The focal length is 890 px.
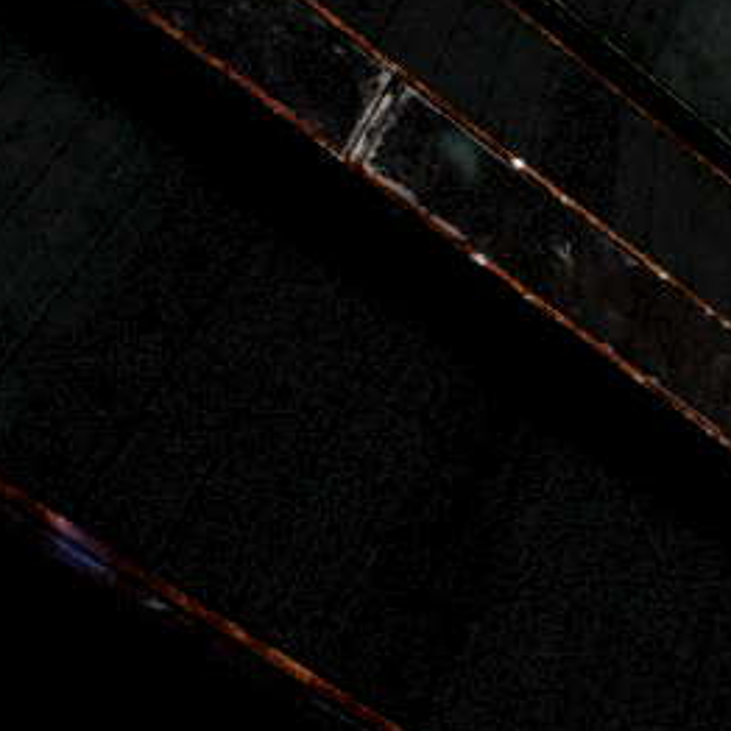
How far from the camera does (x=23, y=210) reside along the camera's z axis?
97.6 inches

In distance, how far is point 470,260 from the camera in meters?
2.97

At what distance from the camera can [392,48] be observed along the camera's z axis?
347 centimetres

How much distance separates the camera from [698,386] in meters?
3.31

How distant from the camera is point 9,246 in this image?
95.9 inches

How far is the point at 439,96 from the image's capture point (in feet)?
11.5

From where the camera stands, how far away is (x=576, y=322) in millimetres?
3107

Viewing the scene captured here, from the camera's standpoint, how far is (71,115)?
8.57 feet

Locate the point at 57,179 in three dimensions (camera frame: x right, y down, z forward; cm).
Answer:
(-92, -56, 255)

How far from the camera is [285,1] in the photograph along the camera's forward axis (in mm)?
2975
